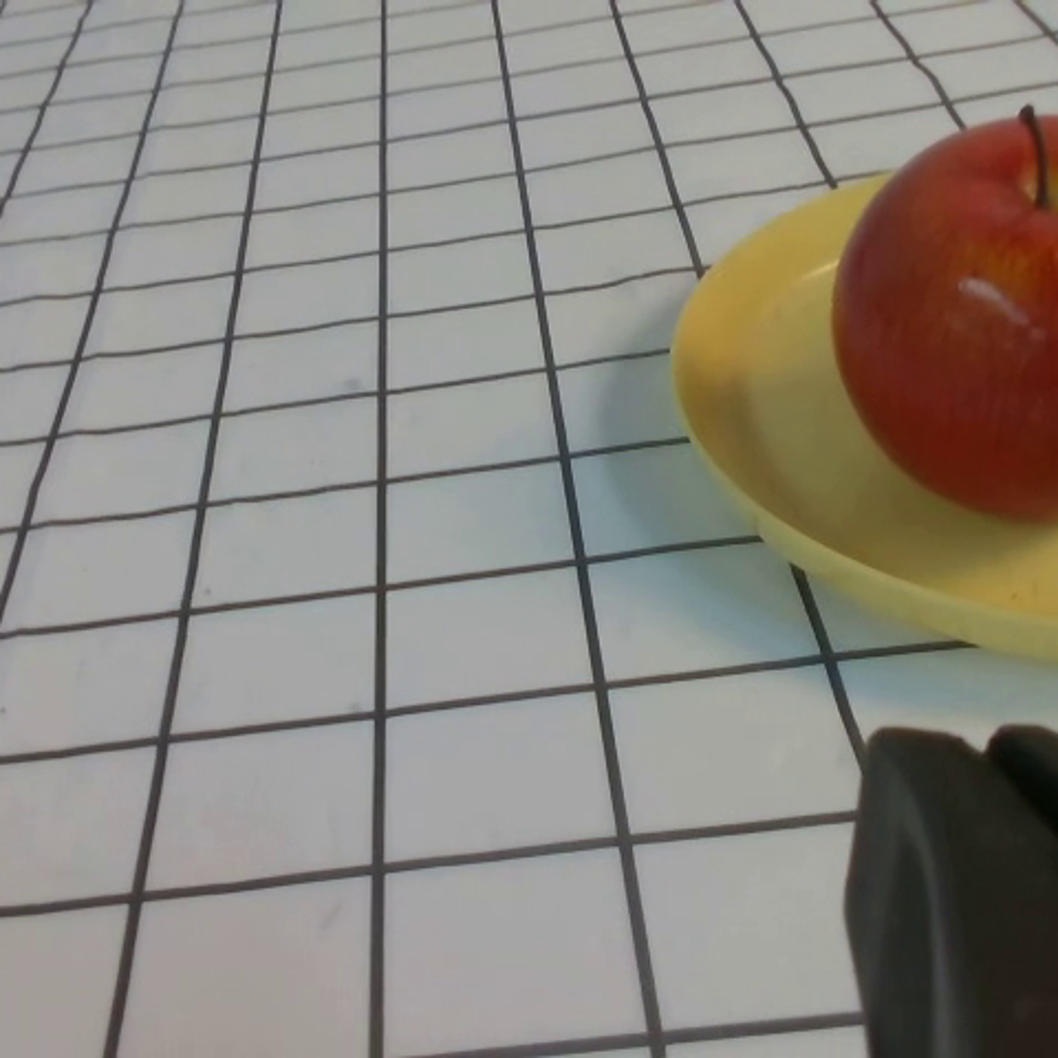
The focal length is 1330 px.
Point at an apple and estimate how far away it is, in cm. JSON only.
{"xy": [1012, 309], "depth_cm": 25.3}
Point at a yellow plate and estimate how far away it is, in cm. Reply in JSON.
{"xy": [792, 463], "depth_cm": 32.9}
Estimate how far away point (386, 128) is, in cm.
50.7
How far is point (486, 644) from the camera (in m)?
0.306
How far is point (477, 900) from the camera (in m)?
0.258
